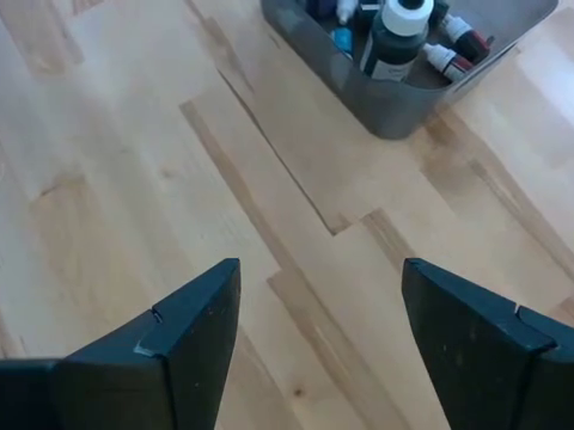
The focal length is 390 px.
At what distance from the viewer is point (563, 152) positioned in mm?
309

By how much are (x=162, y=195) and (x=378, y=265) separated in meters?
0.169

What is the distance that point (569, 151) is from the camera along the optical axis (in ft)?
1.015

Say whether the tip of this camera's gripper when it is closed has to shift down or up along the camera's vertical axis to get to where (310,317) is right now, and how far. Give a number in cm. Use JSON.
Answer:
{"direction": "down", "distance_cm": 5.2}

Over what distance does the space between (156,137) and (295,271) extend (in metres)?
0.152

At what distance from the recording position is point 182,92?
1.048 ft

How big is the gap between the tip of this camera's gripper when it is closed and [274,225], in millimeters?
182

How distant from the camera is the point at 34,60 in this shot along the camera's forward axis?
0.326m

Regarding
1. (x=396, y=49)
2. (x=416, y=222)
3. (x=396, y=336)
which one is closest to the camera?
(x=396, y=49)

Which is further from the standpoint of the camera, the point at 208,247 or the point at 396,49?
the point at 208,247

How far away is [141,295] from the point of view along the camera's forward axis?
0.897 feet

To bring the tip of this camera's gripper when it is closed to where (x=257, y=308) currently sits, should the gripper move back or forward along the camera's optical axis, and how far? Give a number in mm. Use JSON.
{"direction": "forward", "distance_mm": 163}

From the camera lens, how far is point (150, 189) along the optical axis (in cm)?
29.6

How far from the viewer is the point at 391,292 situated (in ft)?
0.907

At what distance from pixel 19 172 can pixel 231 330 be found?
287 mm

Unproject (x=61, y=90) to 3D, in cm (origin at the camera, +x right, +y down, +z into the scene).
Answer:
(-18.4, -10.2, 31.9)

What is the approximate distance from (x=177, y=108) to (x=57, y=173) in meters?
0.104

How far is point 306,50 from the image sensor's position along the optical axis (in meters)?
0.316

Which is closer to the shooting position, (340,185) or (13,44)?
(340,185)

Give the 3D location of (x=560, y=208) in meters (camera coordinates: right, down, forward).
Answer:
(0.212, -0.005, 0.296)

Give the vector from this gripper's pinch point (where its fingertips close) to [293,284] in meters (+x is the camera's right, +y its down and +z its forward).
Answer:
(-0.008, 0.031, 0.168)

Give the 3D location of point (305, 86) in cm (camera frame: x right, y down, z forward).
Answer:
(1.5, -10.7, 32.3)

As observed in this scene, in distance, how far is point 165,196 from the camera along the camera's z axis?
295mm

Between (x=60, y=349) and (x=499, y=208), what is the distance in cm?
33.0

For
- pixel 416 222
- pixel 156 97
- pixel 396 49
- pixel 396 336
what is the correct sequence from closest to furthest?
pixel 396 49
pixel 396 336
pixel 416 222
pixel 156 97

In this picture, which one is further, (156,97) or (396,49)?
(156,97)

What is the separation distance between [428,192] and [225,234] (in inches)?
6.20
